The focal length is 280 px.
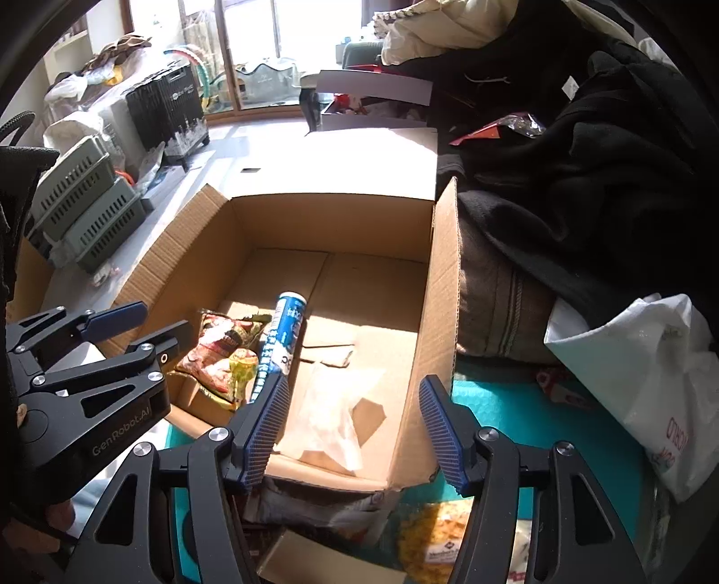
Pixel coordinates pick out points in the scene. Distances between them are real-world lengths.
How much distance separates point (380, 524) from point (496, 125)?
38.3cm

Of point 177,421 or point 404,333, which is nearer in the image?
point 177,421

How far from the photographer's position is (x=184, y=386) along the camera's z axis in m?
0.248

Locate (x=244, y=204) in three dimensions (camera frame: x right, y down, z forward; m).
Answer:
(-0.128, -0.120, 0.289)

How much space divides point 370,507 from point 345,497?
0.022 metres

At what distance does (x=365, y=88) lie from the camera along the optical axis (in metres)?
0.408

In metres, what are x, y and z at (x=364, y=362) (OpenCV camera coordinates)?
(0.009, 0.049, 0.245)

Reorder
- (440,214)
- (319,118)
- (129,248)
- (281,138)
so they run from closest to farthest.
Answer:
(440,214), (129,248), (319,118), (281,138)

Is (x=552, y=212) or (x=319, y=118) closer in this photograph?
(x=552, y=212)

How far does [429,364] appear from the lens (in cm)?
14.0

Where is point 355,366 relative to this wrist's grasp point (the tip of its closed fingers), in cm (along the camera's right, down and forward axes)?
(0.0, 1.6, 11.5)

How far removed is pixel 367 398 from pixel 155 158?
1674 mm

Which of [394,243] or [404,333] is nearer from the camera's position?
[404,333]

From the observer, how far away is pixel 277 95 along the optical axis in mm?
1784

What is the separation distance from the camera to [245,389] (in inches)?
8.85

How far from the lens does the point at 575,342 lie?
15.5cm

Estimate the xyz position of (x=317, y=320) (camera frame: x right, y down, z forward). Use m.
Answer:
(-0.037, 0.013, 0.275)

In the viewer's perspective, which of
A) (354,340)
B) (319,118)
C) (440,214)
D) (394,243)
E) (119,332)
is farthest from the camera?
(319,118)

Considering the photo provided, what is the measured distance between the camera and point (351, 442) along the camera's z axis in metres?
0.204

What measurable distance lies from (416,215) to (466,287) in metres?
0.083

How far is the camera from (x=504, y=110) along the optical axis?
296mm

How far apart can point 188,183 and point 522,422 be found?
5.301 ft

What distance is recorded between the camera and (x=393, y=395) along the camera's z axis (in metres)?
0.225

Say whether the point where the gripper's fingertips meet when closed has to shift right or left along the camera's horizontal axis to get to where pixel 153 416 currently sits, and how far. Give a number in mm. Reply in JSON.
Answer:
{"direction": "left", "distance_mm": 80}

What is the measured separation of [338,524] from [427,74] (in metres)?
0.641

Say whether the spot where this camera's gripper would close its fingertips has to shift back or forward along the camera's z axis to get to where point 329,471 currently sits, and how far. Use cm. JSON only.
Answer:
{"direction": "forward", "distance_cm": 5.8}

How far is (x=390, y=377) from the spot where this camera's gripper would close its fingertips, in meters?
0.112
